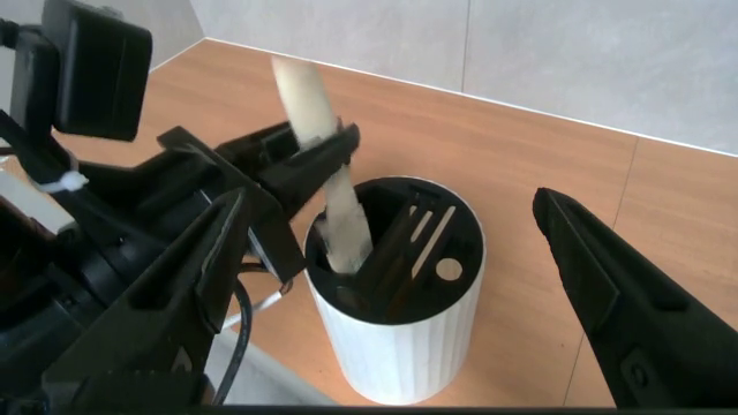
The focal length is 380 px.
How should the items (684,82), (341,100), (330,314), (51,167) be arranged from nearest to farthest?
(51,167) → (330,314) → (684,82) → (341,100)

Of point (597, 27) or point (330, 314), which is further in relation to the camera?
point (597, 27)

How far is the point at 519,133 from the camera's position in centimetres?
71.9

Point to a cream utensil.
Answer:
(302, 98)

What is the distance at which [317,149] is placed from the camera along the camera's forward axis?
25.0 centimetres

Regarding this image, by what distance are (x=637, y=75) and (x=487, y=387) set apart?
559 millimetres

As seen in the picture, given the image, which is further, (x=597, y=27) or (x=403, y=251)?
(x=597, y=27)

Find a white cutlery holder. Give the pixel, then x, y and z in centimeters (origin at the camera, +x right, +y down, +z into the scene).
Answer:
(403, 334), at (2.6, 9.4, 27.6)

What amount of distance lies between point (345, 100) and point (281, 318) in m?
0.519

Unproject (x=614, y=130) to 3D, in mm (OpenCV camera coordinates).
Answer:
(456, -139, 691)

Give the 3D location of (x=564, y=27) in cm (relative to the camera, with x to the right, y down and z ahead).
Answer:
(33.1, -30.0, 62.6)

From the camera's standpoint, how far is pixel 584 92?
682 mm

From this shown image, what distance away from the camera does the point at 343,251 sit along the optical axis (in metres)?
0.304

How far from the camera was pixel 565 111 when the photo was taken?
723 millimetres

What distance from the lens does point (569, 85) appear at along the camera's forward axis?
68.7 centimetres

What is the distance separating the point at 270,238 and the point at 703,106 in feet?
2.407

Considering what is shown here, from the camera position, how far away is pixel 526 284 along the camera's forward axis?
0.504 meters

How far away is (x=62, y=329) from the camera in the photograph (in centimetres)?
18.5

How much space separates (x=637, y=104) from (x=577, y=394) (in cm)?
51.1
